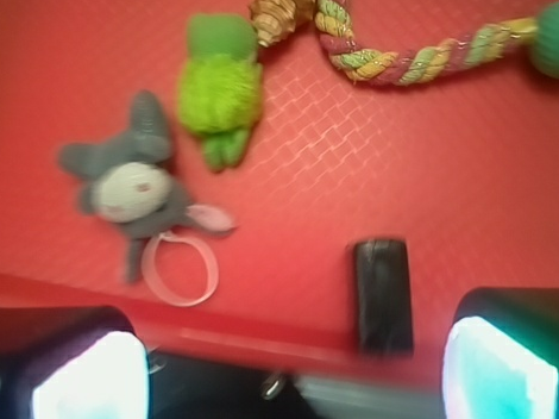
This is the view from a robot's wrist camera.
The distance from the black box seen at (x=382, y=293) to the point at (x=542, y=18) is 16.5 centimeters.
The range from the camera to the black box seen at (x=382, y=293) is 15.4 centimeters.
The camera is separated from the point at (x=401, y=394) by 19.8 centimeters.
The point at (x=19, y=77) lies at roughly 22.0 centimeters from the camera.
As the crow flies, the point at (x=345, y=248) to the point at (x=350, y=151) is 5.0 centimeters.
